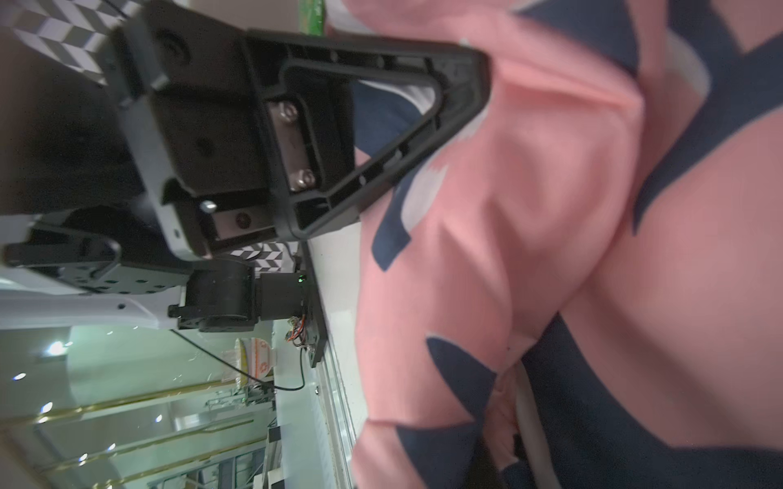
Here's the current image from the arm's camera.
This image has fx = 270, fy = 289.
the fabric at pixel [593, 211] side relative to gripper (left/right): Right.
Up/down to aim the jaws at the fabric at pixel [593, 211] (camera frame): Up.
